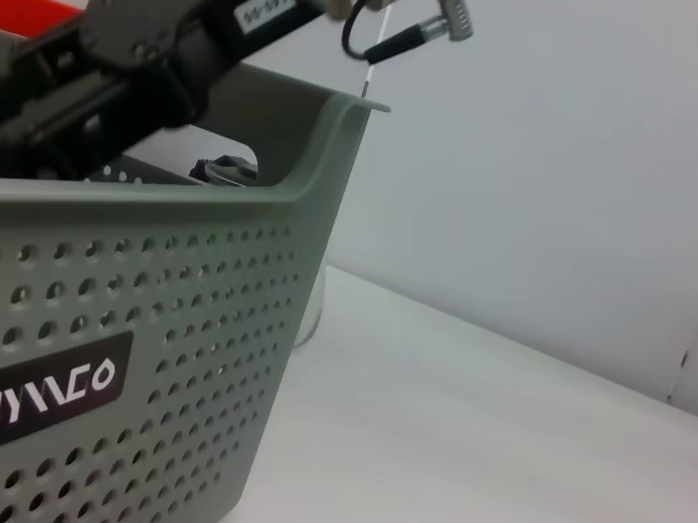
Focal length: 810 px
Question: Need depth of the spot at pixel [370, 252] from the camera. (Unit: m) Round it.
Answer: 0.90

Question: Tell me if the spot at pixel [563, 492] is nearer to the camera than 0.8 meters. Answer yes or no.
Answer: yes

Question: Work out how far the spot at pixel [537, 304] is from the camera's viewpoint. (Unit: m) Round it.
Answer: 0.85

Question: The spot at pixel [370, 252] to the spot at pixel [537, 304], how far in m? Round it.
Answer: 0.19

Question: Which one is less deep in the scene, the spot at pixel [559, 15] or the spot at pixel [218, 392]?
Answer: spot at pixel [218, 392]

